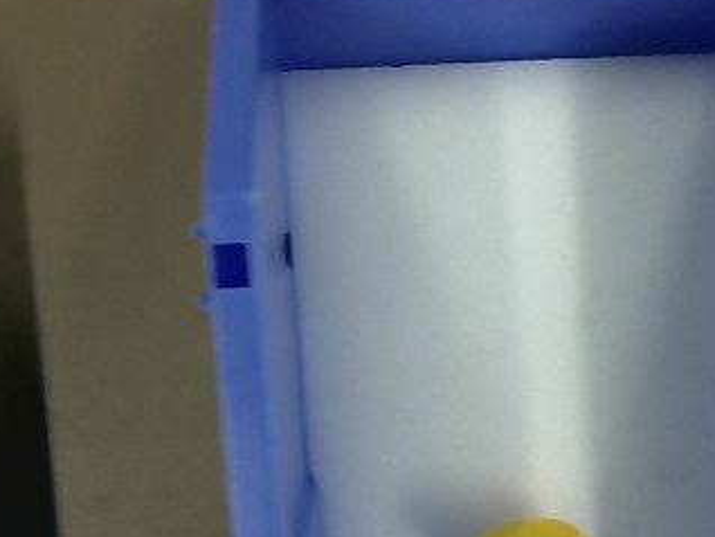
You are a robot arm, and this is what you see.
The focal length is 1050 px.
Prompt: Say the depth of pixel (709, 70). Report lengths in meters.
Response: Maybe 0.347 meters.

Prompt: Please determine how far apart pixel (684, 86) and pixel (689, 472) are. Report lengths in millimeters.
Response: Straight line: 132 millimeters.

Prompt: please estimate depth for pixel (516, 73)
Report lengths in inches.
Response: Its depth is about 13.7 inches.

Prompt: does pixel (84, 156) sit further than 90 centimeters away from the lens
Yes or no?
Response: No.

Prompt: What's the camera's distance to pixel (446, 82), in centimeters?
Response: It's roughly 34.6 centimeters from the lens.

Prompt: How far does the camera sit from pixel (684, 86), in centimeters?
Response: 34.7 centimeters.

